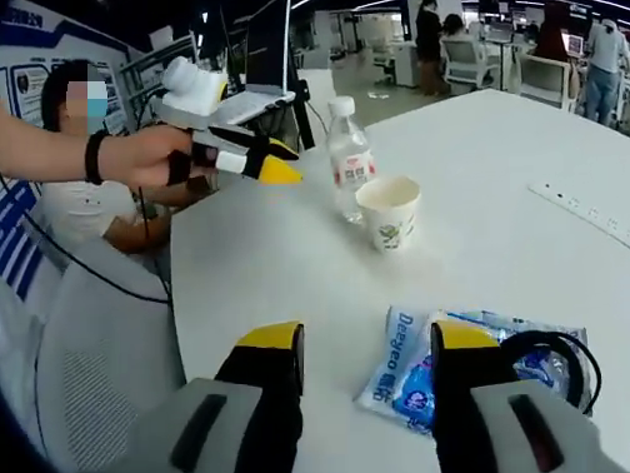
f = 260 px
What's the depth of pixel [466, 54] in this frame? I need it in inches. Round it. ~73in
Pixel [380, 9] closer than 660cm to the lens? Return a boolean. true
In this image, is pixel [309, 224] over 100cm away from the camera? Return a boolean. false
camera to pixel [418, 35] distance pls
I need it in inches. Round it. ~97in
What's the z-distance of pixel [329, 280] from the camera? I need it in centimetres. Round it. ~31cm
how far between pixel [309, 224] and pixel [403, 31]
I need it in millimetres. ~4934mm
